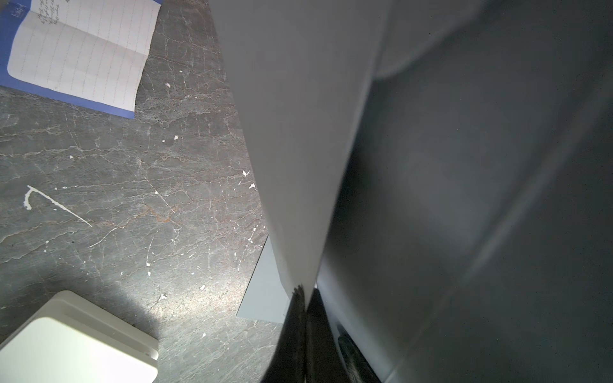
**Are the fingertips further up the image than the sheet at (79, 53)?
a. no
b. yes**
a

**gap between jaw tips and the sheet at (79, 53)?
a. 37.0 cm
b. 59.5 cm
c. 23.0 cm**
a

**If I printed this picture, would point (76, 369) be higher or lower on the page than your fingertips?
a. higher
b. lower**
b

